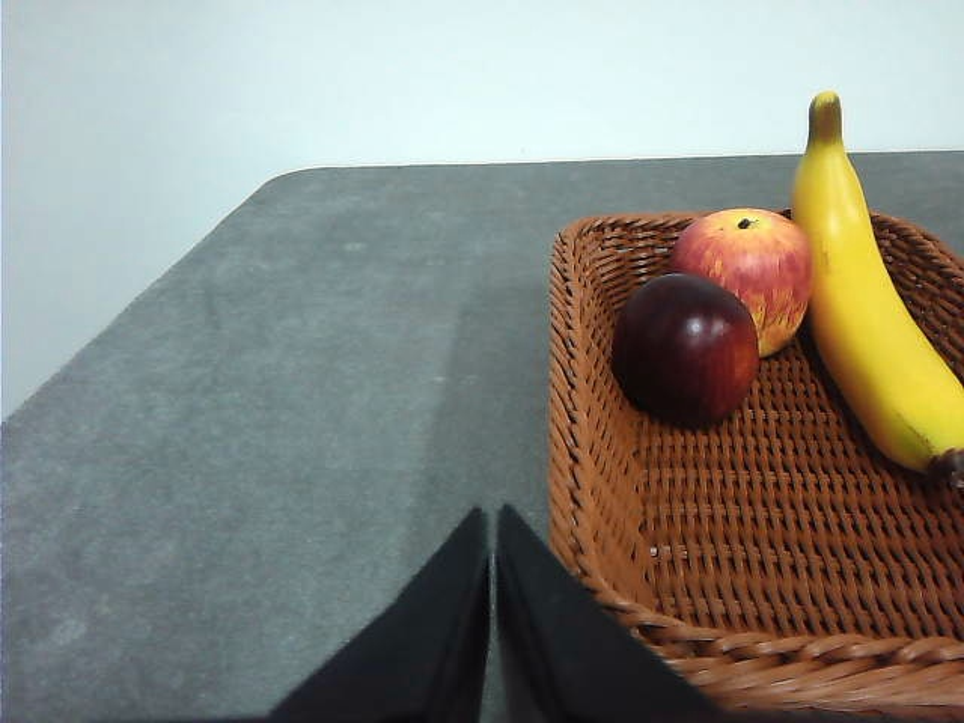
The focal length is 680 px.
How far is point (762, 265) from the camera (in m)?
0.32
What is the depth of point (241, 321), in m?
0.44
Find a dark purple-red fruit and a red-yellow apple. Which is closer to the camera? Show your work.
Dark purple-red fruit: at (684, 339), depth ≈ 28.6 cm
Red-yellow apple: at (747, 249), depth ≈ 32.1 cm
Compare the depths: 28.6 < 32.1
Closer: dark purple-red fruit
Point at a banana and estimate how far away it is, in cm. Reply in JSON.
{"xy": [906, 395], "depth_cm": 27.3}
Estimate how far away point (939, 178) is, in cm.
60.3
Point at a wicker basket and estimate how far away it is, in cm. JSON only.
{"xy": [788, 565], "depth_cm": 24.8}
